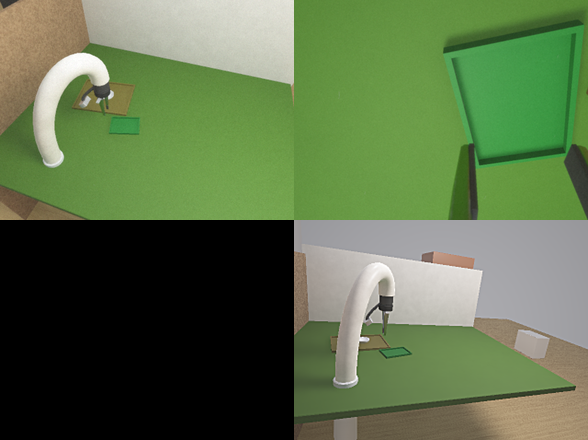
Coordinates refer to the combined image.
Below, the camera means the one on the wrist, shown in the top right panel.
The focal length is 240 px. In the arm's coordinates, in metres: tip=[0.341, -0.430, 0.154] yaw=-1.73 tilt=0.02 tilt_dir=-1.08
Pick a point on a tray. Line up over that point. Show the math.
Tray: at (518, 93)
Spot straight below the gripper: (486, 32)
Gap right in the picture ≈ 0.034 m
Gap up in the picture ≈ -0.059 m
Picture right, in the arm's axes = (cos(yaw), sin(yaw)) = (cos(-1.73), sin(-1.73)) = (-0.159, -0.987)
Picture up, in the arm's axes = (-sin(yaw), cos(yaw)) = (0.987, -0.159)
Move = gap right × picture right + gap up × picture up = 0.034 × (-0.159, -0.987) + (-0.059) × (0.987, -0.159) = (-0.064, -0.024) m
Goal = tip + move = (0.341, -0.430) + (-0.064, -0.024) = (0.277, -0.454) m
Length of the move = √((-0.064)² + (-0.024)²) = 0.068 m
Lined up already (within 0.02 m)? 0.068 ≥ 0.02, so no
